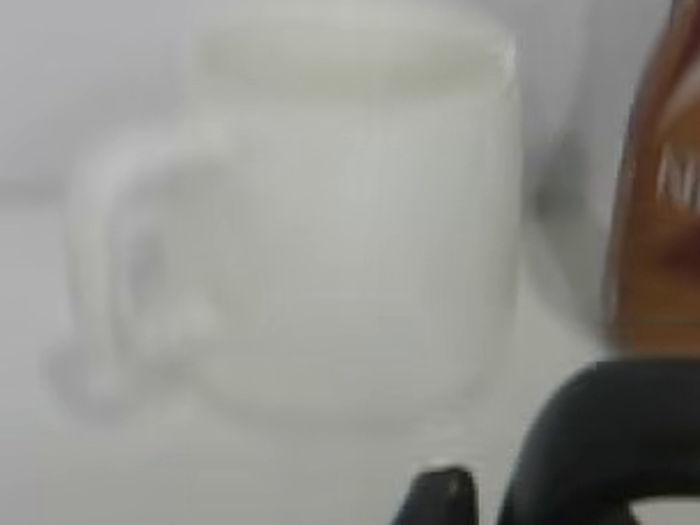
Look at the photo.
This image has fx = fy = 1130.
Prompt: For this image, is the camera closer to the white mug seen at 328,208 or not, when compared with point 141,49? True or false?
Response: True.

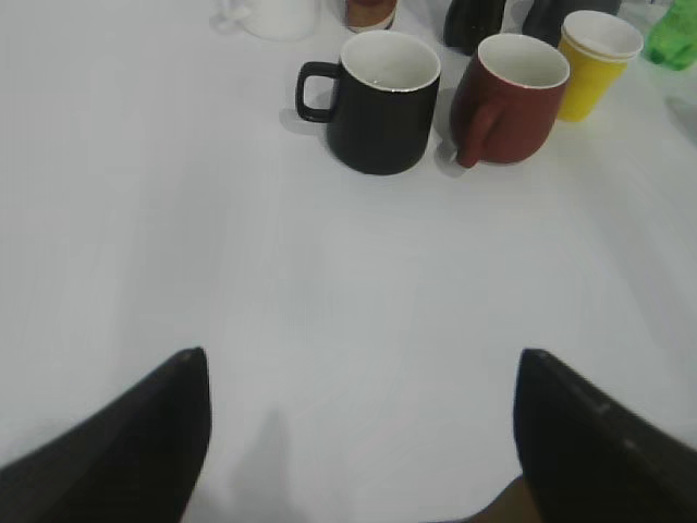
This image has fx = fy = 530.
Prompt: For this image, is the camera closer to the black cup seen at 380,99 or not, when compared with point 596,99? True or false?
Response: True.

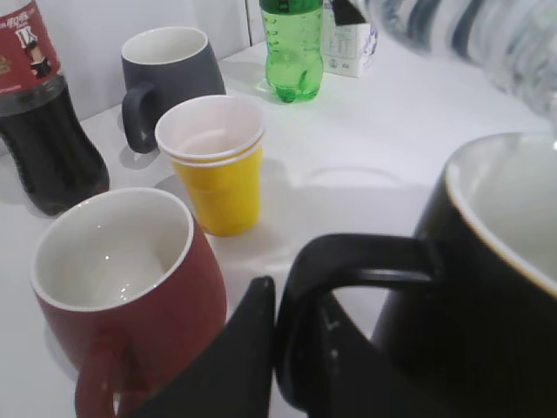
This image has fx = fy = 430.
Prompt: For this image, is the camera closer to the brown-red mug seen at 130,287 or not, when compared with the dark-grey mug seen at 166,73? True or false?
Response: True.

